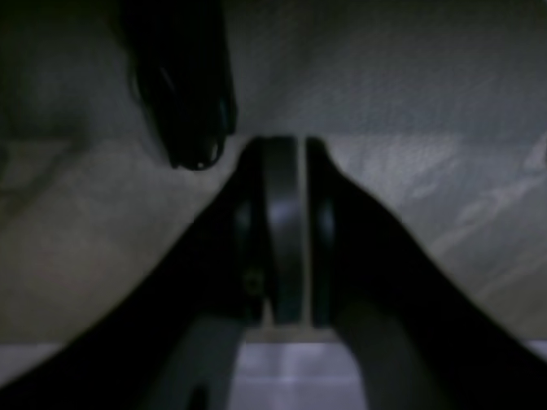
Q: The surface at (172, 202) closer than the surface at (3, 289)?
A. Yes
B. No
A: A.
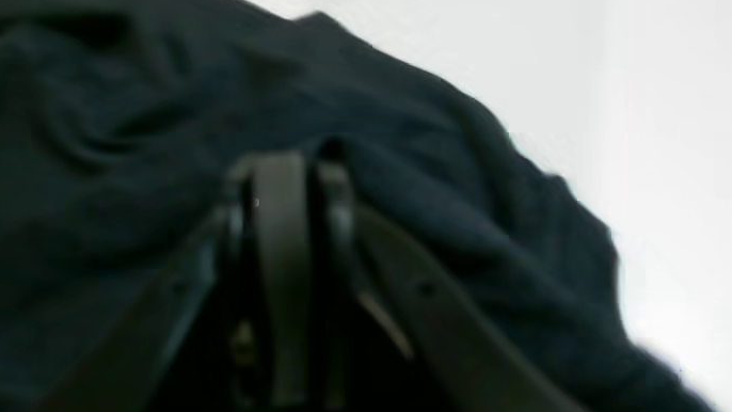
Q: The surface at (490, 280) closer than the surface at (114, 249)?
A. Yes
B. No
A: A.
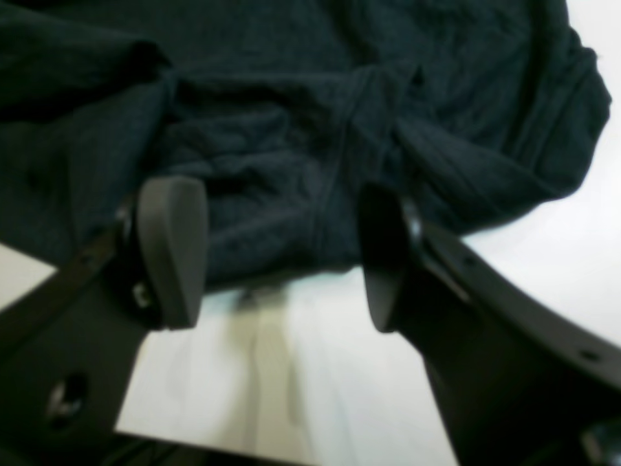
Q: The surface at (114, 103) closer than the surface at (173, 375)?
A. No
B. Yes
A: A.
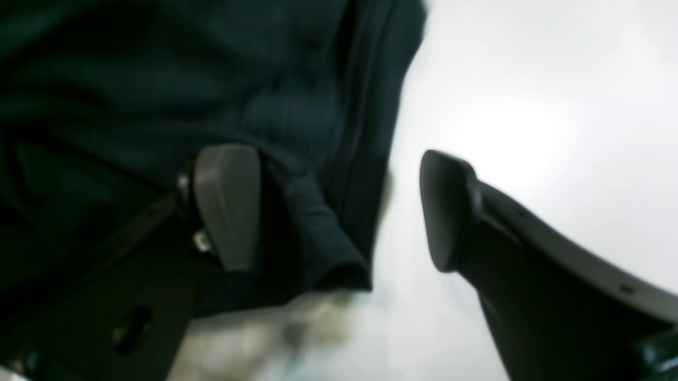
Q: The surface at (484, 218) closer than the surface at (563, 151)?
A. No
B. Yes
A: B.
